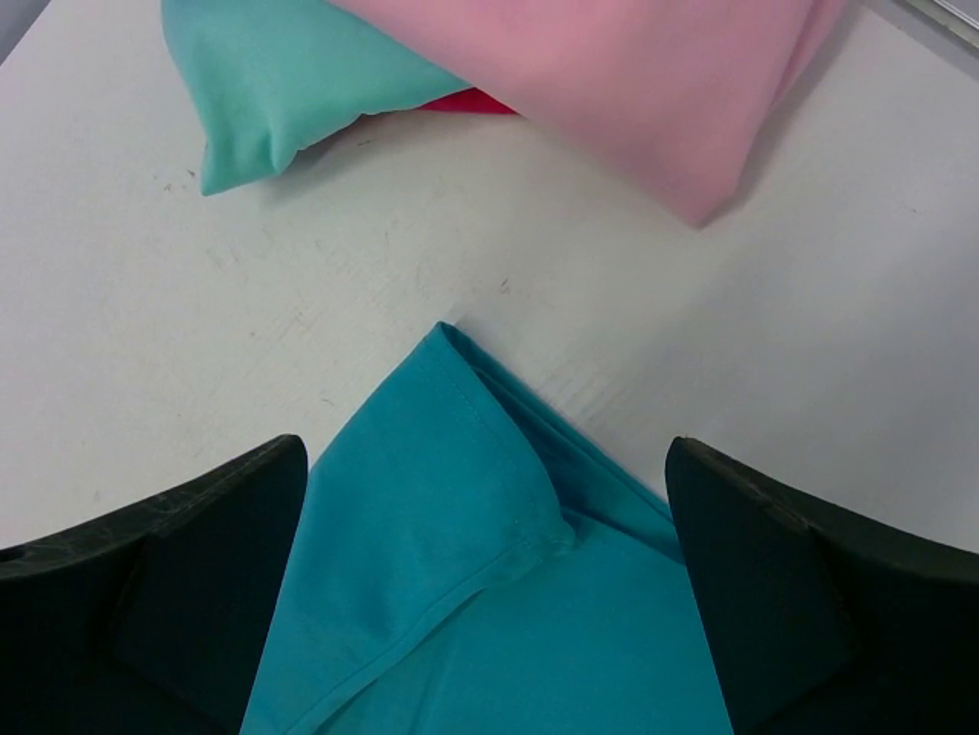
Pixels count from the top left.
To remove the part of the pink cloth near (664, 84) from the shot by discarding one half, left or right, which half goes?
right
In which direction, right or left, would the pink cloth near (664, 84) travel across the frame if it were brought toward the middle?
left
